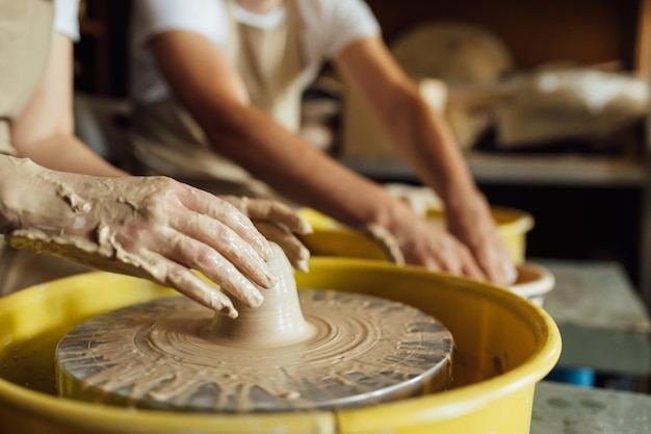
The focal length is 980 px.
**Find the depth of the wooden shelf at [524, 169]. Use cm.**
221.8 cm

